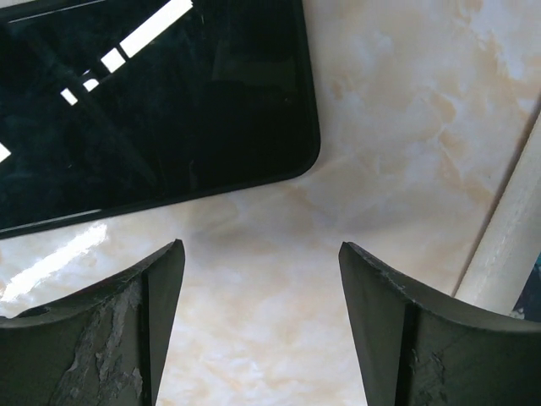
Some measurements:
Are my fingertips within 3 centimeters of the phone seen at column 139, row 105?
no
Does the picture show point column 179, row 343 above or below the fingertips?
below
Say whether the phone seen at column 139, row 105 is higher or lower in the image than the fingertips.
higher
